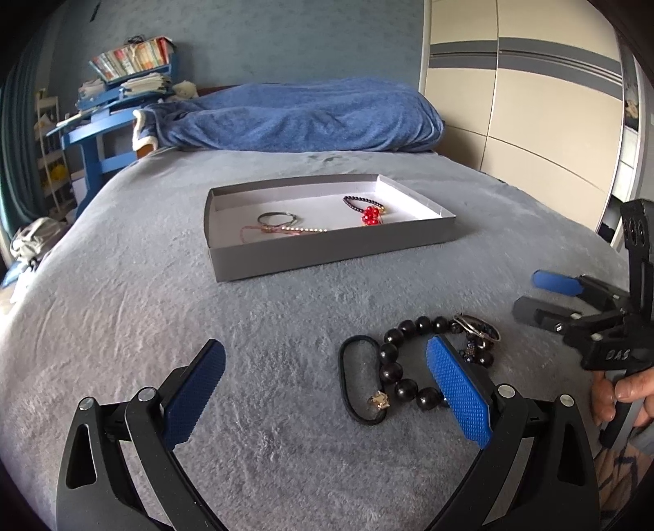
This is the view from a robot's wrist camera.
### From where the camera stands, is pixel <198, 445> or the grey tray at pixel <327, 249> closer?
pixel <198, 445>

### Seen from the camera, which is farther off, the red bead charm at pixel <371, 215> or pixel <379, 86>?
pixel <379, 86>

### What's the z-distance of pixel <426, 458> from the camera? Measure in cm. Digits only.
9.9

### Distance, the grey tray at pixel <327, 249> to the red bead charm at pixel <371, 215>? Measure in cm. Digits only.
10.7

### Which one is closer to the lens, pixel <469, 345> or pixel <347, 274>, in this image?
pixel <469, 345>

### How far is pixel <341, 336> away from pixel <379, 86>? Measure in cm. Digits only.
132.1

